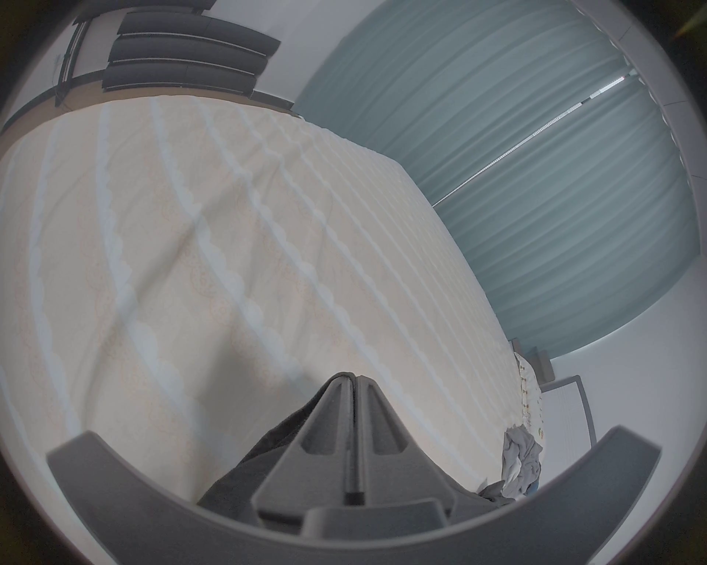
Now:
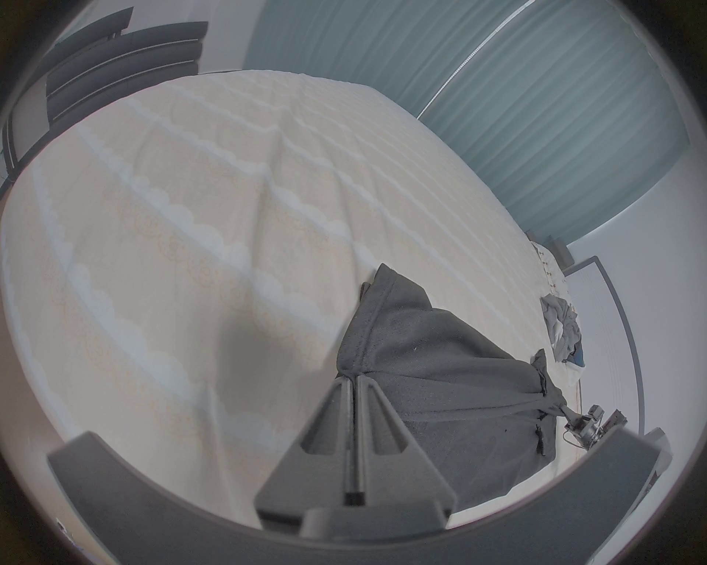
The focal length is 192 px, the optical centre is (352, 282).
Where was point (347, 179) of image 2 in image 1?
[260, 315]
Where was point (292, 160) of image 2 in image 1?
[190, 272]
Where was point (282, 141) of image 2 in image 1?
[199, 233]
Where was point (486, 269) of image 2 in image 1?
[440, 431]
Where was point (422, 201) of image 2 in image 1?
[379, 343]
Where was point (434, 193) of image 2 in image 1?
[407, 323]
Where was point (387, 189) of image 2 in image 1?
[326, 329]
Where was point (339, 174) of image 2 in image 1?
[250, 305]
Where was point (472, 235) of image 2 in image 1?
[439, 381]
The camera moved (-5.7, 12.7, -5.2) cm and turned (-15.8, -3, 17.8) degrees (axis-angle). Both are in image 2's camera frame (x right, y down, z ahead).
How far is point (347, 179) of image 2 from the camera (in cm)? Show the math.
Match in image 1: (260, 315)
Lens distortion: too large to triangulate
Estimated depth ≈ 20.8 cm
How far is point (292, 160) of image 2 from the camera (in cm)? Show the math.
Match in image 1: (190, 272)
Lens distortion: too large to triangulate
Estimated depth ≈ 17.7 cm
